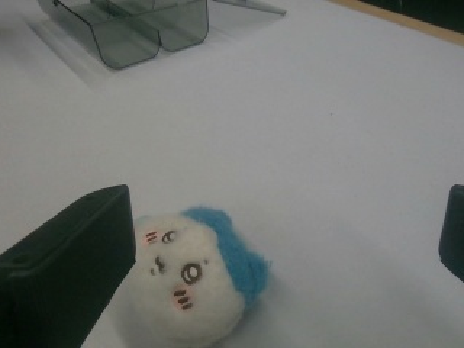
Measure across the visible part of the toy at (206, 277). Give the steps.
Physical span ≈ 5.6 cm
Edges: (131, 277), (266, 277)
Apparent span = 266 - 131 = 135 px
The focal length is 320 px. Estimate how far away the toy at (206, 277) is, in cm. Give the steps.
Depth = focal length * physical span / apparent span = 320 * 5.6 / 135 = 13.3 cm
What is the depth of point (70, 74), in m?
0.296
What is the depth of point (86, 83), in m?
0.285
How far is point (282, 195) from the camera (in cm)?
19.6
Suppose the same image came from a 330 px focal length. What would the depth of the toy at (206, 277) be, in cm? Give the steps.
Depth = focal length * physical span / apparent span = 330 * 5.6 / 135 = 13.7 cm
